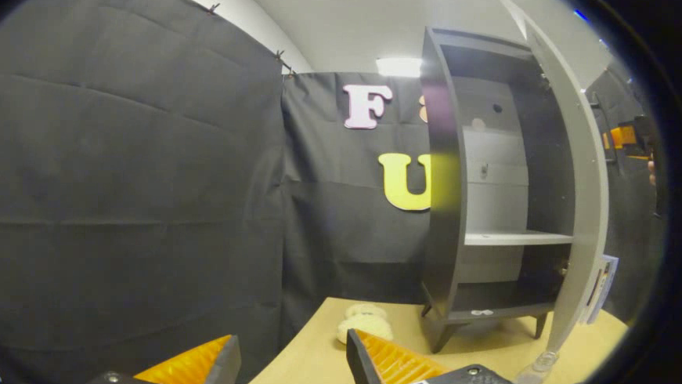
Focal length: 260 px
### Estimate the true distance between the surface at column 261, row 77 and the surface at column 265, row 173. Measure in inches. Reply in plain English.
In the real scene, the surface at column 261, row 77 and the surface at column 265, row 173 are separated by 24.0 inches, point to point.

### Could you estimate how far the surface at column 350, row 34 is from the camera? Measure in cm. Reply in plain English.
From the lens, the surface at column 350, row 34 is about 245.5 centimeters away.

